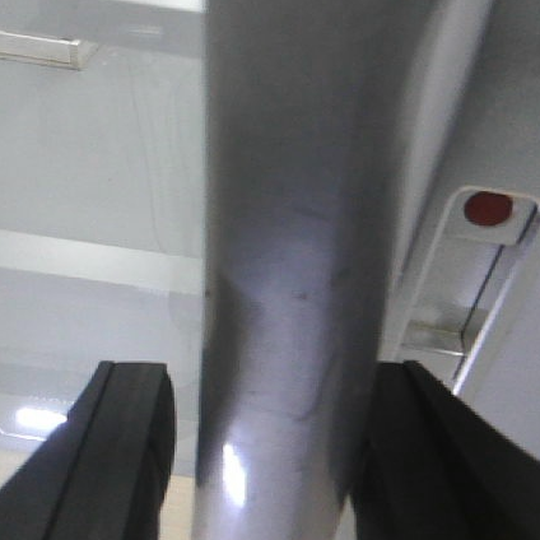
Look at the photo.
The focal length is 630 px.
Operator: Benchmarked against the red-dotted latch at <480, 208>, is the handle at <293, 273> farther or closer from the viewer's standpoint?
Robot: Closer.
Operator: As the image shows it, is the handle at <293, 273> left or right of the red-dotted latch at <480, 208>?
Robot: Left.
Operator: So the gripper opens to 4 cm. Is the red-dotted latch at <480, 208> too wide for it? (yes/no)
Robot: No.
